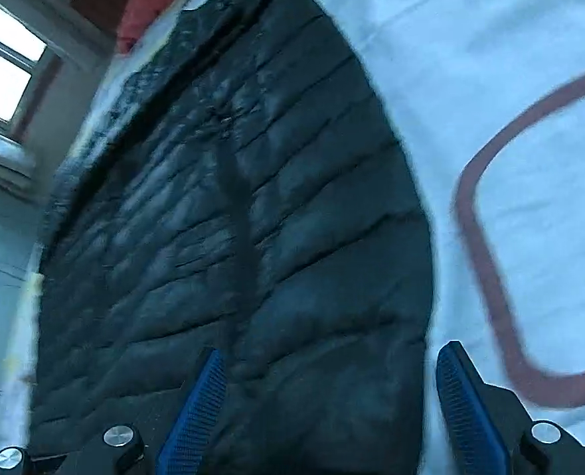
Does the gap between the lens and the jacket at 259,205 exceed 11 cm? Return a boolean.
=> True
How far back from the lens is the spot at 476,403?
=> Depth: 7.8 cm.
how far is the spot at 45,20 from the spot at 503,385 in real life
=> That's roughly 211.9 cm.
